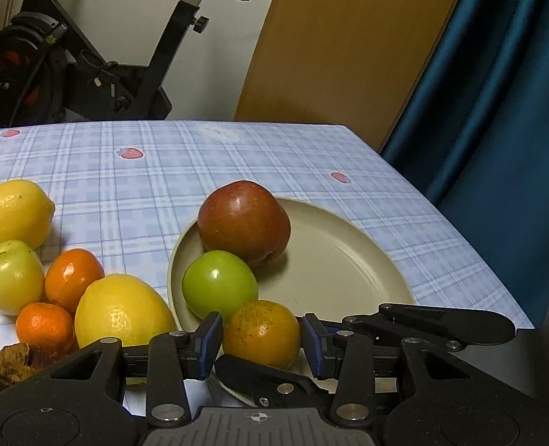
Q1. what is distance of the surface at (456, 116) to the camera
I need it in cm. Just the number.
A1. 51.7

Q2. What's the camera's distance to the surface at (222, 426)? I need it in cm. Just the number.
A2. 5.3

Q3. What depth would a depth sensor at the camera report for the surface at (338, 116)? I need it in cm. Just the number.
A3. 59.7

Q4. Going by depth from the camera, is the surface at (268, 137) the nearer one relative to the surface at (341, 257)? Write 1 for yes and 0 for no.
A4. 0

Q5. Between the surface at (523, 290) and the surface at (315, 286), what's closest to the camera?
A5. surface at (315, 286)

